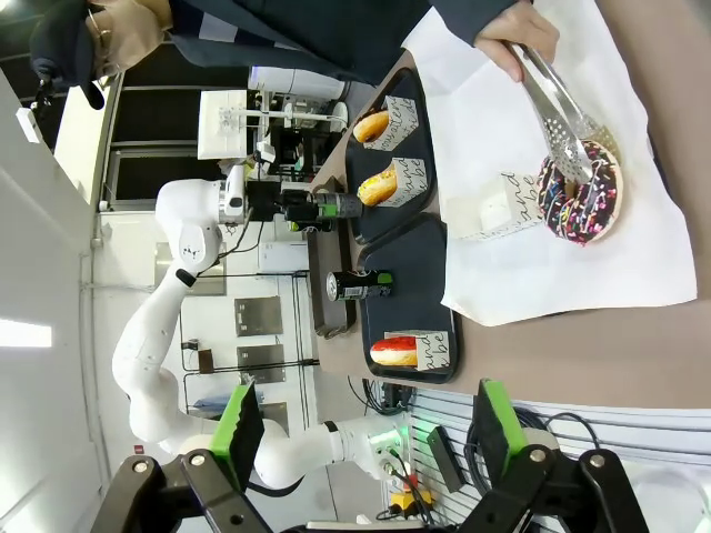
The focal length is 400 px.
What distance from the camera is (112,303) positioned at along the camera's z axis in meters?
3.438

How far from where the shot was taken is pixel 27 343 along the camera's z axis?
2.127 m

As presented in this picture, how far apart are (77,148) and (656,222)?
4241 millimetres

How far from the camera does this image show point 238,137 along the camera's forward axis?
2.355m

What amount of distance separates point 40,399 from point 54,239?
1.237 m

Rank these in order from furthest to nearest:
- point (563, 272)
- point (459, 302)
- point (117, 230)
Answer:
1. point (117, 230)
2. point (459, 302)
3. point (563, 272)

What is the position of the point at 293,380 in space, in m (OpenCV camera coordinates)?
(-0.550, 1.000, 3.896)

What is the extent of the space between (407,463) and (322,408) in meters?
3.115

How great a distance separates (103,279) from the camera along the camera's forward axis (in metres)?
3.426

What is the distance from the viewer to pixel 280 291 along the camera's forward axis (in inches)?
153.96

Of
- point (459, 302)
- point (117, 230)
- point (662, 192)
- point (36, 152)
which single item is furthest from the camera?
point (117, 230)

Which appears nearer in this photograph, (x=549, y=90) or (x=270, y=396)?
(x=549, y=90)

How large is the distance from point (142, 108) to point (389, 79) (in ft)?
13.059

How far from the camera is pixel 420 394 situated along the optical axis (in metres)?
0.875

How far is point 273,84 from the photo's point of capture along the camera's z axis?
100.38 inches

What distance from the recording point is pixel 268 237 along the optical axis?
3897 millimetres

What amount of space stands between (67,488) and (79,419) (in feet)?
2.171

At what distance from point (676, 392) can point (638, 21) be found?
30.5cm

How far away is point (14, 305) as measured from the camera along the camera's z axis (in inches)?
79.02

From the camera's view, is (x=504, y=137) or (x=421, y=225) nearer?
(x=504, y=137)

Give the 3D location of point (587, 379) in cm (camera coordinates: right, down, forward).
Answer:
(22.1, 9.3, 32.5)

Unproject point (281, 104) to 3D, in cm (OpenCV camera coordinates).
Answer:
(-49.6, -127.3, 275.1)

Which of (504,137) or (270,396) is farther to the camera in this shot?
(270,396)
